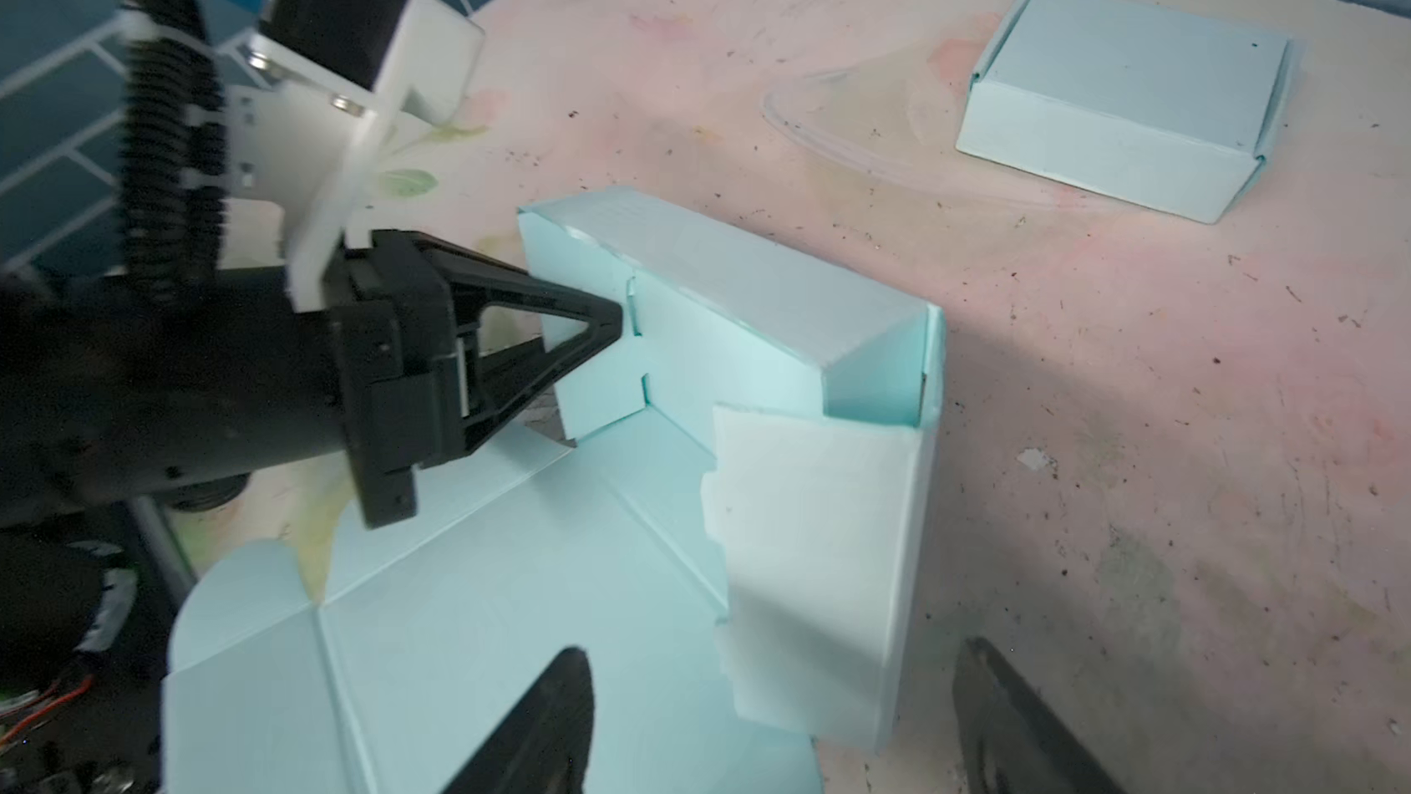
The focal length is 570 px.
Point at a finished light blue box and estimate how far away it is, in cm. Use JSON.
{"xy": [1129, 101], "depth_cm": 31.3}
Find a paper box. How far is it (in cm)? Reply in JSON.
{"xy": [677, 574], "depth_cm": 19.8}
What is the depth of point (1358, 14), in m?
0.383
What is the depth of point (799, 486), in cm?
11.2
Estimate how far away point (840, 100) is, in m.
0.404
